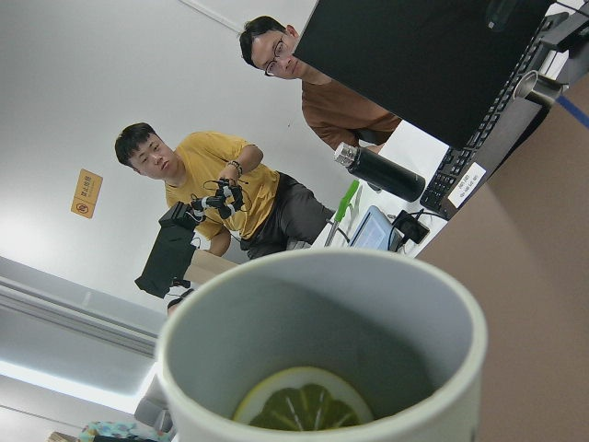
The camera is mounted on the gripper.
What is the distance between the camera and pixel 194,280? (Unit: m)
Around 1.656 m

How far into the scene is pixel 256,214, counting from the camera? (Unit: m)
Around 2.028 m

Estimate the distance between the camera and pixel 418,281. (Unit: m)
Around 0.141 m

For pixel 121,342 and pixel 423,269, which is farther from the camera?
Pixel 121,342

how far away is pixel 418,281 from pixel 422,286
(Unit: m)
Around 0.002 m

In this picture, how far from the camera is pixel 422,286? (Unit: m)
Around 0.141 m

Does the gap between the lens and pixel 355,155 exceed 0.67 m?
Yep

